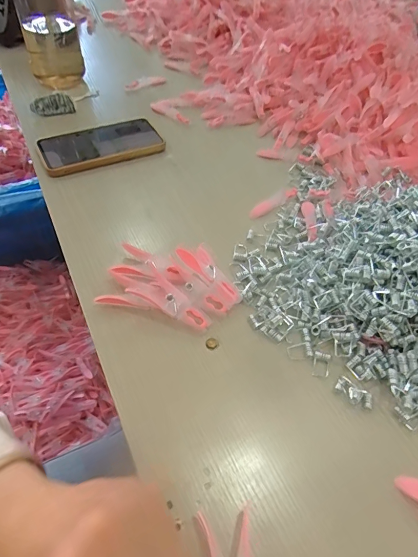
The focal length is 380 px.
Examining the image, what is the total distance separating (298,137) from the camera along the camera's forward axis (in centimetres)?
54.5

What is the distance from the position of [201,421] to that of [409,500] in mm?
161

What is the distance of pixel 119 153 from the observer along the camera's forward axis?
47.5 cm

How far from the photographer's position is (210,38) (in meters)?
0.72

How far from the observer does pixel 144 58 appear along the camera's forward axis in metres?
0.71

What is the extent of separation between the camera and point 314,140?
0.55 m

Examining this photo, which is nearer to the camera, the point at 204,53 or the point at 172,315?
the point at 172,315

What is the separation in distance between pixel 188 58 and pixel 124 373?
60.1 centimetres

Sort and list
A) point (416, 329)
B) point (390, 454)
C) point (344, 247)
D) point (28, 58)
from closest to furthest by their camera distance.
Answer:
point (390, 454) → point (416, 329) → point (344, 247) → point (28, 58)

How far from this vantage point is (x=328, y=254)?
0.38m

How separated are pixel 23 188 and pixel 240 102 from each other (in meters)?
0.61

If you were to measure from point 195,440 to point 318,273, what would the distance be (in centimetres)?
18.9

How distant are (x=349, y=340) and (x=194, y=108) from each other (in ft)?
1.37

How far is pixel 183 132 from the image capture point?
53.7cm

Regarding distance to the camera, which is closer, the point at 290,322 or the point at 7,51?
the point at 290,322

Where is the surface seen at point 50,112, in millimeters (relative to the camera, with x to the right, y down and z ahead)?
(-226, -237, 535)

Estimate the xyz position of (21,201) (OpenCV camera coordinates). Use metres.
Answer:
(-0.453, -0.185, 0.907)

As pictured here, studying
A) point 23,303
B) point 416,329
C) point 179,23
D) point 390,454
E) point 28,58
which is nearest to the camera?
point 390,454

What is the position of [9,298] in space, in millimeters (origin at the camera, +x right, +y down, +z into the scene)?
(-488, 50, 920)

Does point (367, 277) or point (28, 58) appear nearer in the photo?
point (367, 277)

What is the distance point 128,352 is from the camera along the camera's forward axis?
0.32 m

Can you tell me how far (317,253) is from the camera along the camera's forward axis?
15.19 inches

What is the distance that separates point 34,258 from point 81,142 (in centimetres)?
62.8
